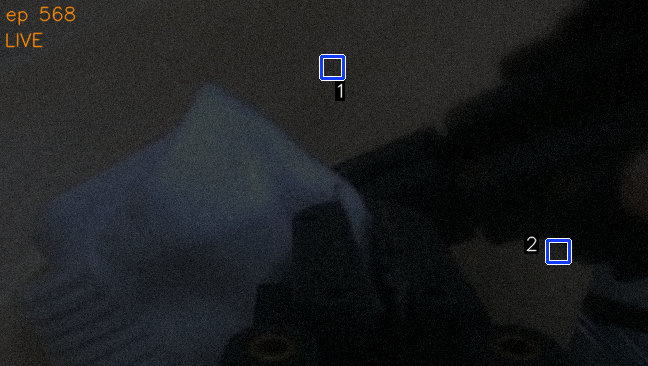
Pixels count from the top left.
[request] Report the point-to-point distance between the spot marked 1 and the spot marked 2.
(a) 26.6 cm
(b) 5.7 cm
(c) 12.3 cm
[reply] c
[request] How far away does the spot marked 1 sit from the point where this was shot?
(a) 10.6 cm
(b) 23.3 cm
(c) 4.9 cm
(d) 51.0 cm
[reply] b
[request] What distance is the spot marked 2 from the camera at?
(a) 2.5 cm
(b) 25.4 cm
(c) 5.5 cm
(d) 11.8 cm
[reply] b
